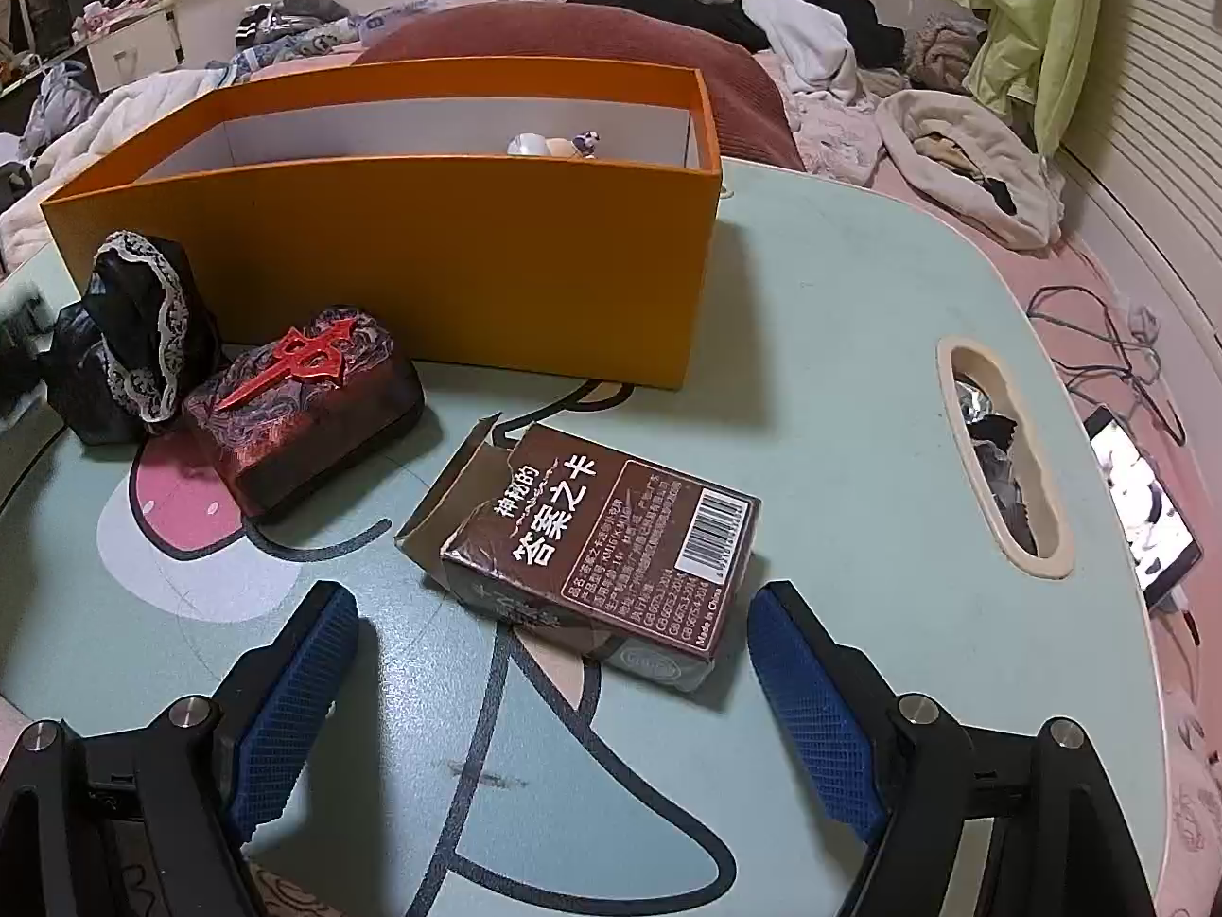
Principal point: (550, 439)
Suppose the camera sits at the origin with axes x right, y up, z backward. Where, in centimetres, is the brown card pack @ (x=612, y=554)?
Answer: [1.3, -2.3, -10.8]
